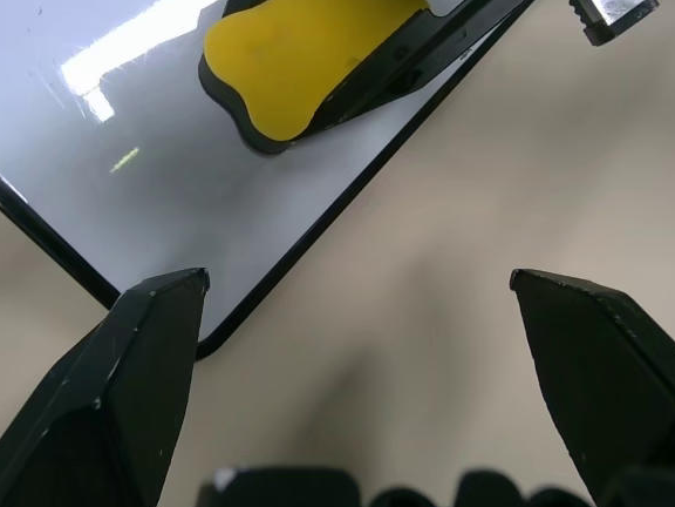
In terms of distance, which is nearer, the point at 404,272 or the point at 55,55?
the point at 55,55

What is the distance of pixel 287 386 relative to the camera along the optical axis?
138 millimetres

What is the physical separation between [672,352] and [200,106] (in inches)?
4.81

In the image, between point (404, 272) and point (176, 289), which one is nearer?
point (176, 289)

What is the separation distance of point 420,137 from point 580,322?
0.104m

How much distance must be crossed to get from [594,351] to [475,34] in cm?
8.8

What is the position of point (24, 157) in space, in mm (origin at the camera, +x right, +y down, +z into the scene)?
(-74, -23, 106)

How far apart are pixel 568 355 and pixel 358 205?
0.289 feet

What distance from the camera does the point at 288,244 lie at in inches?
5.65

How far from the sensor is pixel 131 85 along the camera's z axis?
121 millimetres

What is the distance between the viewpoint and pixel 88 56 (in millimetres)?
115

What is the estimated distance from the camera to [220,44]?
4.79 inches

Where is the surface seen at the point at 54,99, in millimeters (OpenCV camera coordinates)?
(-70, -38, 110)

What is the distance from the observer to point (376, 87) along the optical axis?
4.85 inches

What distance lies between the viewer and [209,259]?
129 mm

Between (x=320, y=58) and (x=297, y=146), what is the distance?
28 millimetres

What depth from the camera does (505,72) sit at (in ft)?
0.618

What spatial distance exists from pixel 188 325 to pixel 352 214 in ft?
0.258

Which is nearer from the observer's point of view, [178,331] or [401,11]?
[178,331]

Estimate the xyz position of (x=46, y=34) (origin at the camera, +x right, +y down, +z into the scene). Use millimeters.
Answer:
(-71, -54, 109)

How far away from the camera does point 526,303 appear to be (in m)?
0.102
